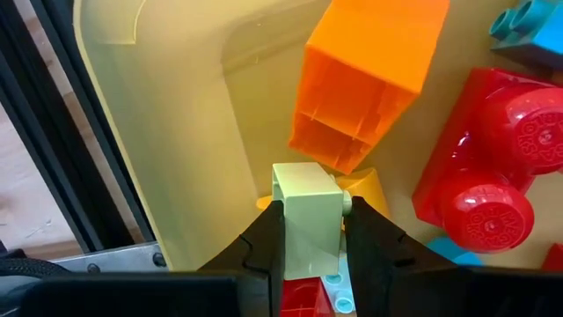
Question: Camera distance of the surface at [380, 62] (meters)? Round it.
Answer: About 0.07 m.

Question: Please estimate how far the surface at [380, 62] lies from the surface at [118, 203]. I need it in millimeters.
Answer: Estimated: 189 mm.

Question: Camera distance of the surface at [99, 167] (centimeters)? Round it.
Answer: The camera is 18 cm from the surface at [99, 167].

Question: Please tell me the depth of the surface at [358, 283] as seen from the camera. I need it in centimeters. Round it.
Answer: About 8 cm.

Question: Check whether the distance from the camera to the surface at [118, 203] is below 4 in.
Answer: No.

